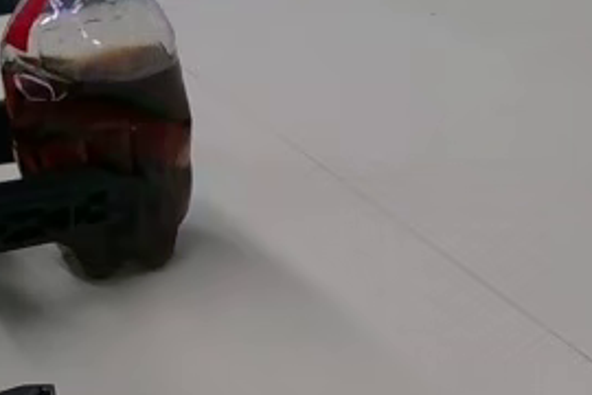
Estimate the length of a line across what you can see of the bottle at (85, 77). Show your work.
Actual size ≈ 6.7 cm
Edges: (5, 93), (177, 60)
Size in pixels = √((177 - 5)² + (93 - 60)²) = 175 px
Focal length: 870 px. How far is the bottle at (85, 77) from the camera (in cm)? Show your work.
Distance from the camera = focal length · actual size / size in pixels = 870 · 6.7 / 175 = 33.3 cm
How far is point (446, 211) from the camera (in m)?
0.412
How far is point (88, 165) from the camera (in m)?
0.339
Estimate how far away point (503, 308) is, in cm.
35.1
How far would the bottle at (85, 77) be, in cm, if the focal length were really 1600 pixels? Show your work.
Distance from the camera = focal length · actual size / size in pixels = 1600 · 6.7 / 175 = 61.3 cm
